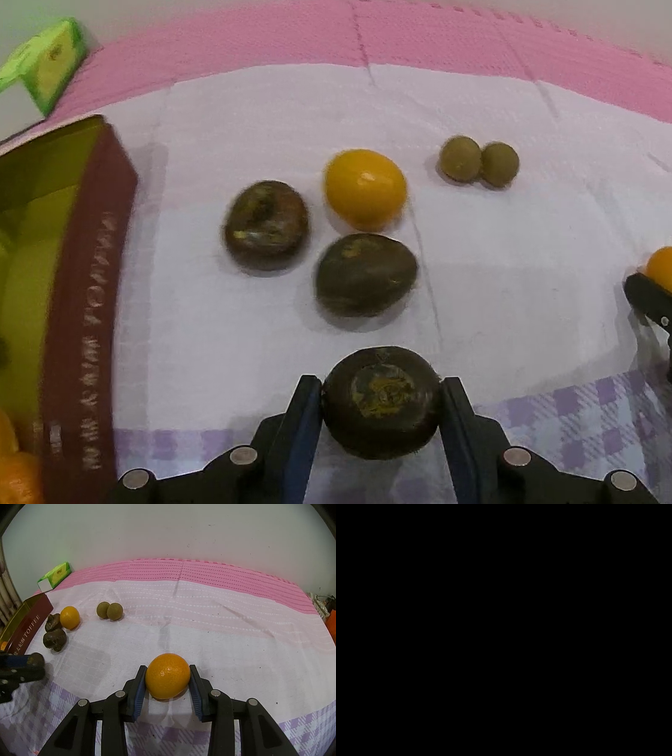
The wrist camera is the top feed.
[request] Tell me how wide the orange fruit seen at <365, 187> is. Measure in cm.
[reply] That'd be about 3.5 centimetres.
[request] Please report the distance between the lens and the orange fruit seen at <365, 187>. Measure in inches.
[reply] The camera is 6.0 inches from the orange fruit seen at <365, 187>.
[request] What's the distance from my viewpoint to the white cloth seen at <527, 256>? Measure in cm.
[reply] Maybe 18.0 centimetres.
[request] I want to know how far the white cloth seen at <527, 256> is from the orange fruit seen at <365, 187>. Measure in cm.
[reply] Around 9.1 centimetres, point to point.
